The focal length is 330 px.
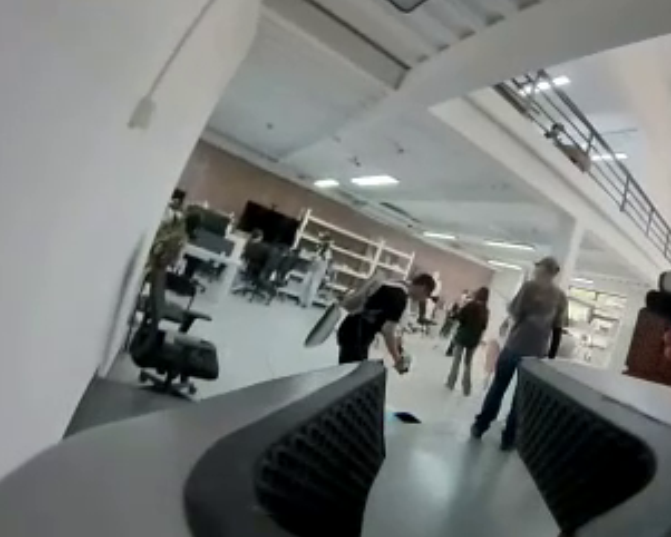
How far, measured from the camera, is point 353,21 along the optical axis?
80.24 inches

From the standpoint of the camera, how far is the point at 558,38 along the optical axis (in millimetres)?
1085

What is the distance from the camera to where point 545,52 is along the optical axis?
121.1 cm

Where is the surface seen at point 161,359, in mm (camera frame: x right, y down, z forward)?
(-1157, 615, 2300)

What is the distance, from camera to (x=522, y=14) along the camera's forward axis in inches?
49.11

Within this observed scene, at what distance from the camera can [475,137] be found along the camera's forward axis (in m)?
2.668

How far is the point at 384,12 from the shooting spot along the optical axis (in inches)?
71.08

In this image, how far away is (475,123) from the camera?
8.576 feet

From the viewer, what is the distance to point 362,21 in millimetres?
2002

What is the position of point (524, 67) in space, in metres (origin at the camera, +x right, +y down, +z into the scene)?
(0.970, -1.081, 1.396)

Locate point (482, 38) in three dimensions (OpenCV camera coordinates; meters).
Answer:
(0.790, -1.348, 1.541)

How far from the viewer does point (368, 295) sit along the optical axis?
2.853m
